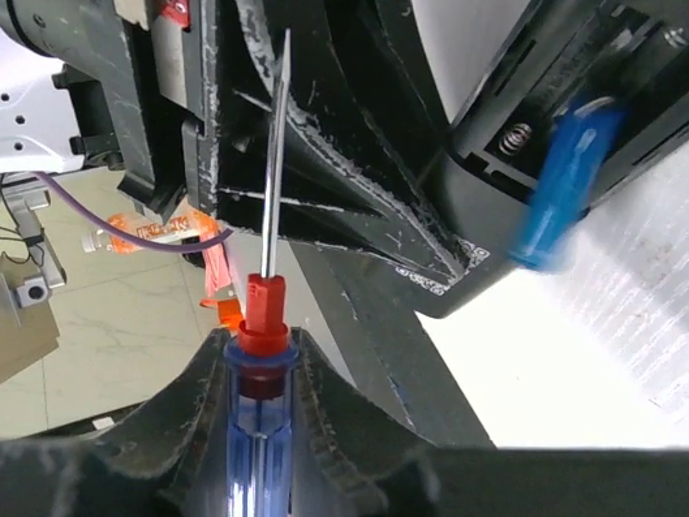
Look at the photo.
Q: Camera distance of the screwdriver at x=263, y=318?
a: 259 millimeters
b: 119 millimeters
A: b
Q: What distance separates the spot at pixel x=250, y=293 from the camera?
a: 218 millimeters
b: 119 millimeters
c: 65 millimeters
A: b
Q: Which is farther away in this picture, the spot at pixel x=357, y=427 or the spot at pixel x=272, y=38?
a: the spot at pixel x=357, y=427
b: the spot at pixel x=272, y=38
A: b
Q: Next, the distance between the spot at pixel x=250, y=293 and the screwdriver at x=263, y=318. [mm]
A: 6 millimeters.
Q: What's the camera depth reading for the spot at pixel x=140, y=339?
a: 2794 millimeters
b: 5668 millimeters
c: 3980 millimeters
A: a
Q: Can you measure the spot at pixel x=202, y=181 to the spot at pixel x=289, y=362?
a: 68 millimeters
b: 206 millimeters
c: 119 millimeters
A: a
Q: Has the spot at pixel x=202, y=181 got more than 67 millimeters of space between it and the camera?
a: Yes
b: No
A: a
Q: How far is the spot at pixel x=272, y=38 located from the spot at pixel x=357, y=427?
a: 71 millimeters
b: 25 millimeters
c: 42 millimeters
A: a
